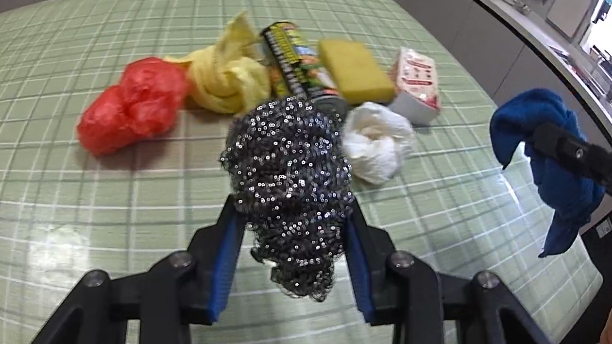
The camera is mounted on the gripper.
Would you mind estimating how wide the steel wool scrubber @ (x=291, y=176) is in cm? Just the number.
4.1

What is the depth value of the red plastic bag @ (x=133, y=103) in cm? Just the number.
19.5

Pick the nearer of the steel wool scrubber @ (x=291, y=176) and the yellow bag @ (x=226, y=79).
steel wool scrubber

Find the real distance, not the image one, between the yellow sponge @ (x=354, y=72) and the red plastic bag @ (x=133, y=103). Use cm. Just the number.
21.9

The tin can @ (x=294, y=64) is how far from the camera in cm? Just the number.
25.6

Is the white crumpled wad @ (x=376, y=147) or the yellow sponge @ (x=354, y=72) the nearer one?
white crumpled wad

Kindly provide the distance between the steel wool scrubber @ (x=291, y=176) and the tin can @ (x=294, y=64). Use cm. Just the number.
17.5

